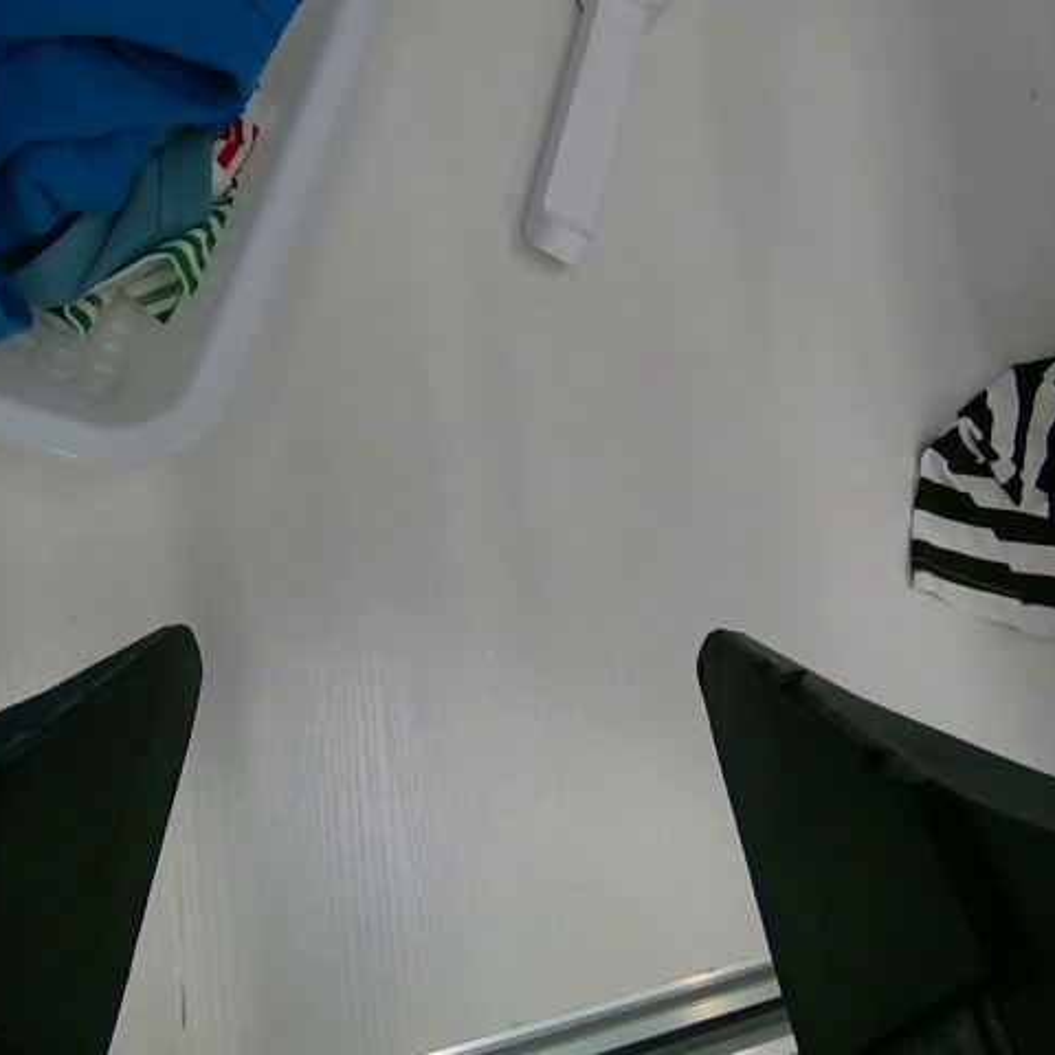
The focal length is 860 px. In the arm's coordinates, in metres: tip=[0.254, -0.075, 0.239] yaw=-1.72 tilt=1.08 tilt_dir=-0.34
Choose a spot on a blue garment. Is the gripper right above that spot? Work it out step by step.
Blue garment: pixel (168, 198)
Going straight down, the gripper lands at: (279, 669)
Offset right in the picture ≈ -0.057 m
Offset up in the picture ≈ 0.168 m
Picture right, in the arm's axes = (cos(yaw), sin(yaw)) = (cos(-1.72), sin(-1.72)) = (-0.149, -0.989)
Picture up, in the arm's axes = (-sin(yaw), cos(yaw)) = (0.989, -0.149)
Move = offset right × picture right + offset up × picture up = -0.057 × (-0.149, -0.989) + 0.168 × (0.989, -0.149) = (0.175, 0.031) m
New position = tip + move = (0.254, -0.075) + (0.175, 0.031) = (0.429, -0.044) m
Length of the move = √(0.175² + 0.031²) = 0.178 m
Lined up (within 0.02 m)? 0.178 ≥ 0.02, so no
